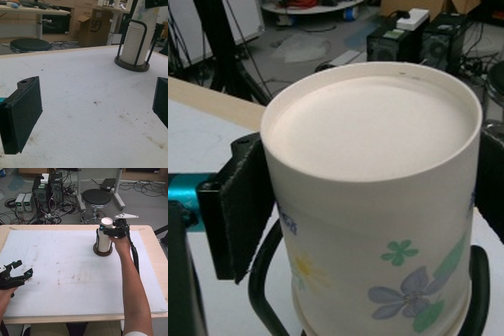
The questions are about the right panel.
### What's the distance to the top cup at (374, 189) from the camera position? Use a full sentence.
The top cup at (374, 189) is at a depth of 6.5 cm.

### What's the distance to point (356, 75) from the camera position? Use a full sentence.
Point (356, 75) is at a depth of 10.4 cm.

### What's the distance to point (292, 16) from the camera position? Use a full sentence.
Point (292, 16) is at a depth of 258.6 cm.

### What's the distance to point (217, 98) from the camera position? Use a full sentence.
Point (217, 98) is at a depth of 50.9 cm.

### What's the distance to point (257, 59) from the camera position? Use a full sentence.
Point (257, 59) is at a depth of 215.8 cm.

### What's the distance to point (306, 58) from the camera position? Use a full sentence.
Point (306, 58) is at a depth of 210.9 cm.

